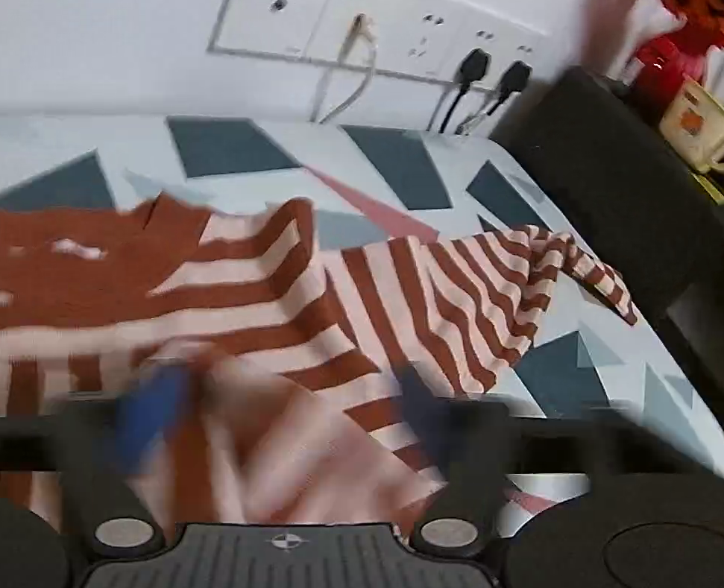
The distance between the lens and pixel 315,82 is 51.1 centimeters.
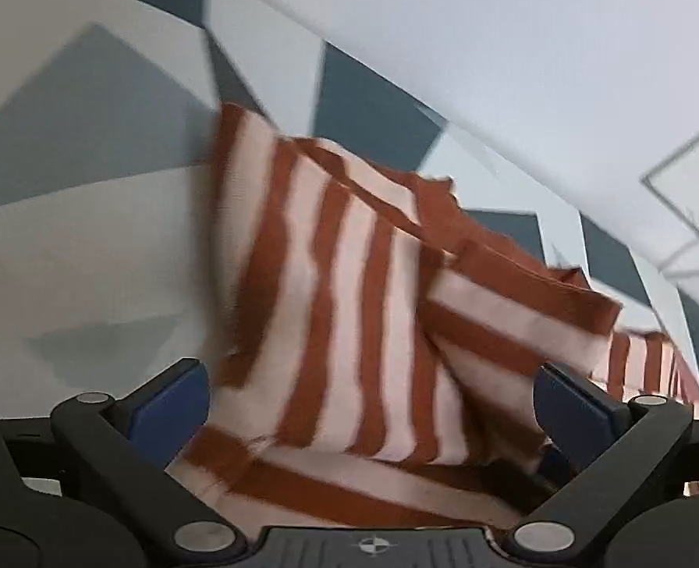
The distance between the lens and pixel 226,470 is 19.9 centimeters.
